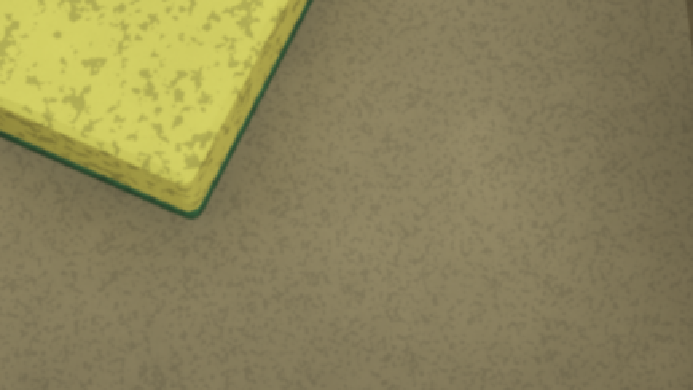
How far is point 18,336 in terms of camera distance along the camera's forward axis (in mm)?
459

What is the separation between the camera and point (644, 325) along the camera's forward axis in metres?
0.460

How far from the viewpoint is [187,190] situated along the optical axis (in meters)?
0.448

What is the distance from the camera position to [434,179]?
474mm

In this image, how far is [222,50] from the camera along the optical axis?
454mm

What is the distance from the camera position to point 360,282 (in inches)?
18.26

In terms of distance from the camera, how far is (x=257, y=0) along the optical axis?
459 mm
